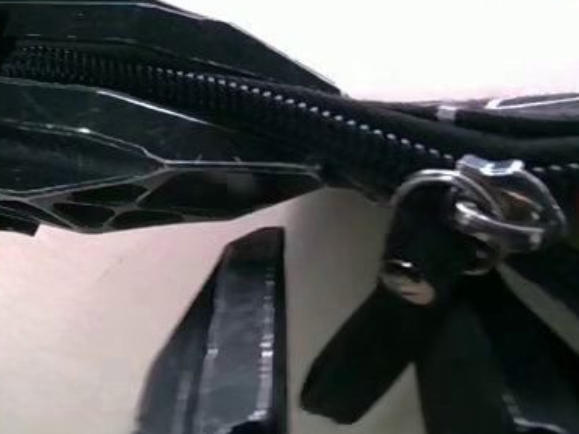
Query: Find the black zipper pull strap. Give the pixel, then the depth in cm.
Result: x=364, y=349, 8.0 centimeters
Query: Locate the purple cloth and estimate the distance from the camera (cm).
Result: I can't see the purple cloth here.
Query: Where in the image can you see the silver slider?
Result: x=489, y=203
